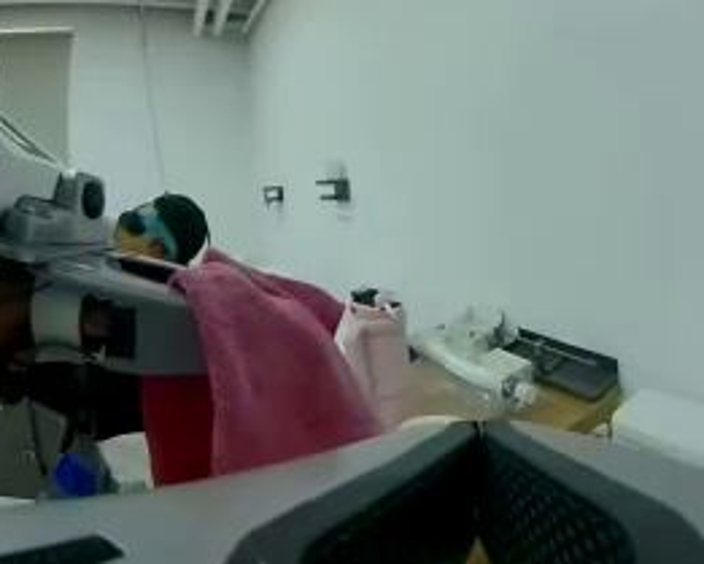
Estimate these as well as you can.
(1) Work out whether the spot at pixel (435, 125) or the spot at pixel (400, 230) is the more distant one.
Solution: spot at pixel (400, 230)
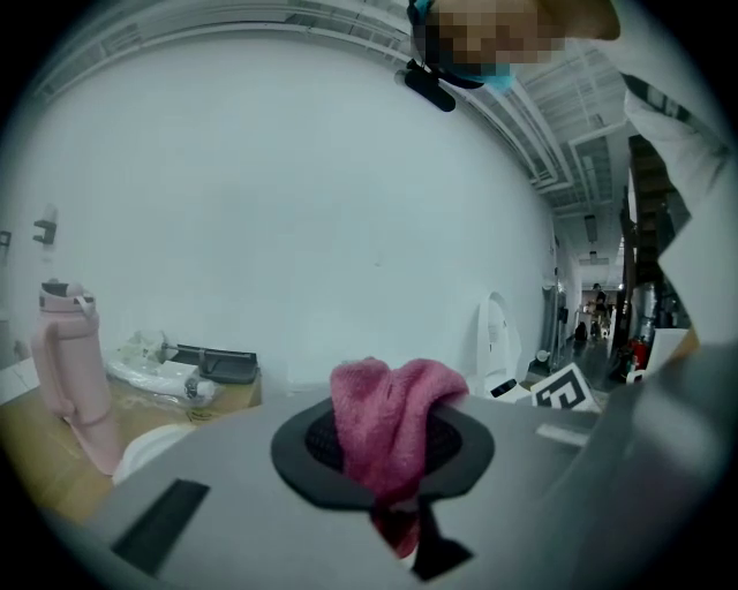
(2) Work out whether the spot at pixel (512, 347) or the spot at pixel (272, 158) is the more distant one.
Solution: spot at pixel (512, 347)
